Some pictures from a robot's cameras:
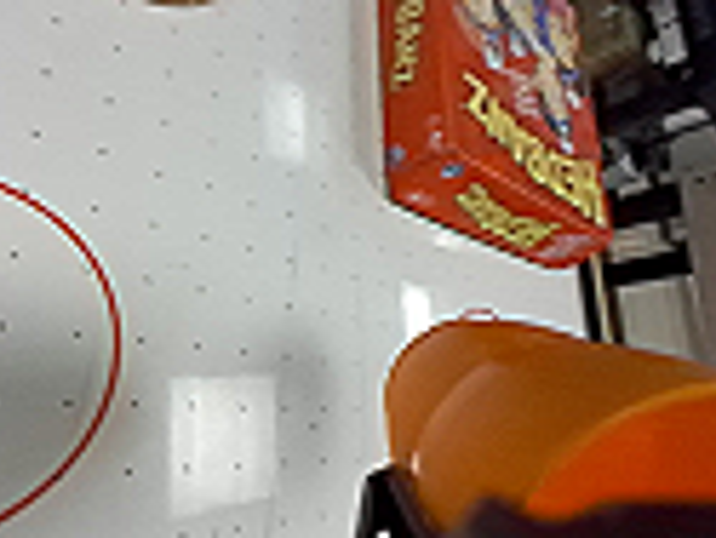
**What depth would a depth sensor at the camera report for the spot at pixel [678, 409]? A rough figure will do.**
around 12 cm

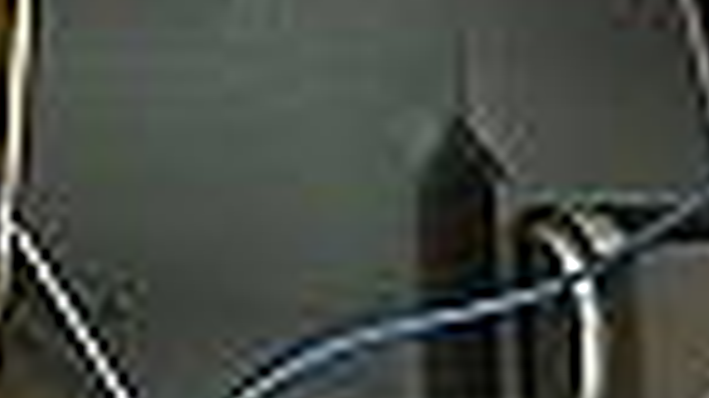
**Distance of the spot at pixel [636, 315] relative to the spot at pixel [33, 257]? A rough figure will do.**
around 26 cm

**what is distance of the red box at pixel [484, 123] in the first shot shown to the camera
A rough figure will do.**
around 36 cm

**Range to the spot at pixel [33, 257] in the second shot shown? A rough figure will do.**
around 39 cm

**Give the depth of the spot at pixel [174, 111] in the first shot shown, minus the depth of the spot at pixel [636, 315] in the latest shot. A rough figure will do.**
-10 cm

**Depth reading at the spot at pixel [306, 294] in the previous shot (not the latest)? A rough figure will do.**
around 29 cm

